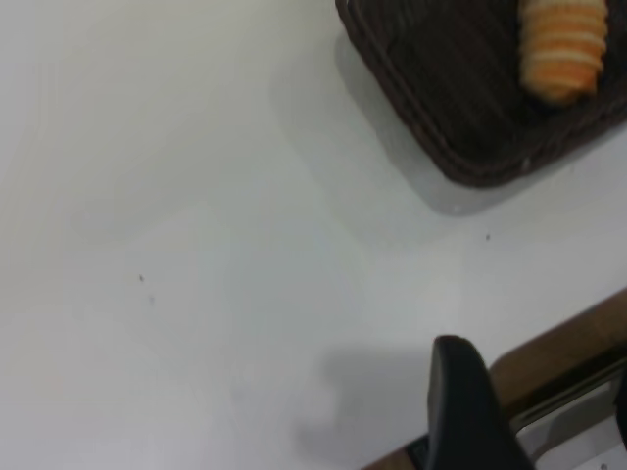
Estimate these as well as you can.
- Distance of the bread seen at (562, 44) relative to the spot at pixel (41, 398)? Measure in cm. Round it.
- 51cm
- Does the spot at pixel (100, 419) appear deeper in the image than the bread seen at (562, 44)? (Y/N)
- Y
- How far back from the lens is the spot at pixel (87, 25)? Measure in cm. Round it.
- 56cm
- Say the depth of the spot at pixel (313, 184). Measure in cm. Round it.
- 52cm
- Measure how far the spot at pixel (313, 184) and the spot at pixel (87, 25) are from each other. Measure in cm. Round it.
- 26cm
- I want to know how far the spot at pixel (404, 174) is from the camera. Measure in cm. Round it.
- 51cm
